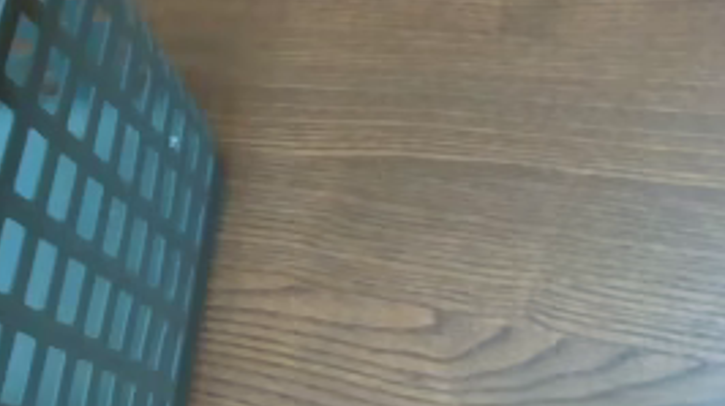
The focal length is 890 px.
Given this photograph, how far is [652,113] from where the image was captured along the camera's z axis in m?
0.492

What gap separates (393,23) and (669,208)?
0.203 metres

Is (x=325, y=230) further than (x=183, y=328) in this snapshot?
Yes

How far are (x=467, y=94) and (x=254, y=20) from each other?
0.529ft

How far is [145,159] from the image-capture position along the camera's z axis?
1.372ft

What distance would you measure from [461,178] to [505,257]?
5.4 cm

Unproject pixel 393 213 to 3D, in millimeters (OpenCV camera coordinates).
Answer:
(17, 6, 511)

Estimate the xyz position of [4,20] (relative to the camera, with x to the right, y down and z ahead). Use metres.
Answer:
(-0.121, -0.062, 0.288)

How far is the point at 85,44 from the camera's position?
36.2 cm

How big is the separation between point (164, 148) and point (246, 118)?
5.12 inches

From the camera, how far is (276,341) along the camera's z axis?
0.501 metres

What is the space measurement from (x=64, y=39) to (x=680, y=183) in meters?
0.317

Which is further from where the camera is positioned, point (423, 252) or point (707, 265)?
point (423, 252)

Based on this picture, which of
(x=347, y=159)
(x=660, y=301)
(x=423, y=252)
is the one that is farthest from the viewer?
(x=347, y=159)

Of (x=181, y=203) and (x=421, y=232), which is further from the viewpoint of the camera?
(x=421, y=232)

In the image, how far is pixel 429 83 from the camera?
1.766 ft

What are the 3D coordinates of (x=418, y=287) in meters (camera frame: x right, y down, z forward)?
(0.029, 0.046, 0.490)

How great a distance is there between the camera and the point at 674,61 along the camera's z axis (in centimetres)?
50.1

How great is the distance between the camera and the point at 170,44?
60.7 centimetres

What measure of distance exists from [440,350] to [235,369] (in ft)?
0.382

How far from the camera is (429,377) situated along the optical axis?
470mm

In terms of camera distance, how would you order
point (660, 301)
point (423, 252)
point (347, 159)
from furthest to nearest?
point (347, 159)
point (423, 252)
point (660, 301)

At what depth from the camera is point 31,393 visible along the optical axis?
326 millimetres
